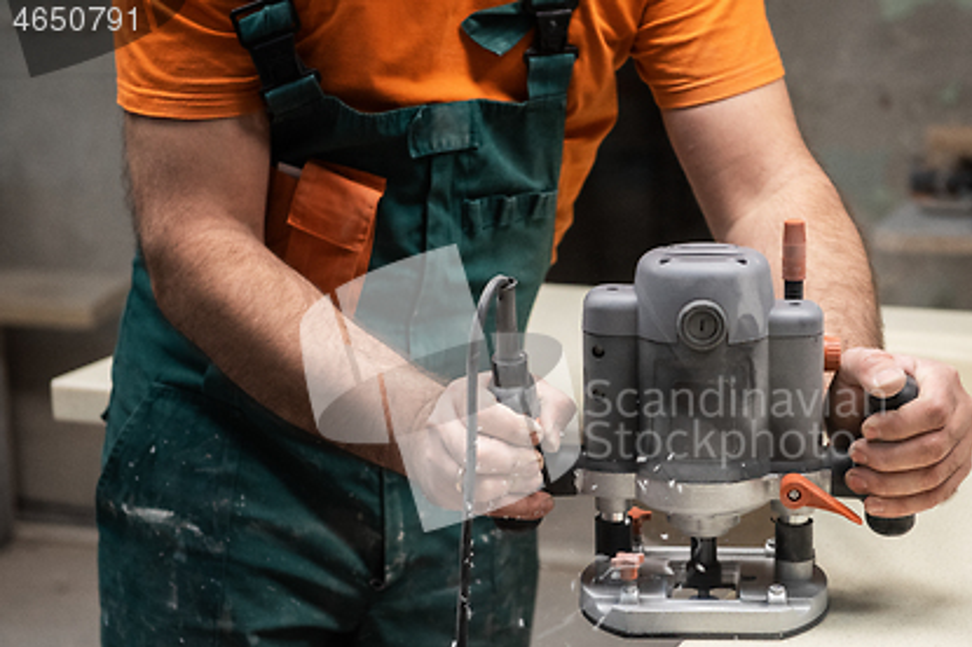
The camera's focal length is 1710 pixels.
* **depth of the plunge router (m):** 1.17
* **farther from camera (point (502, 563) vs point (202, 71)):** point (502, 563)
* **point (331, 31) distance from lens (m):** 1.35
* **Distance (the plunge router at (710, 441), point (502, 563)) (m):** 0.47
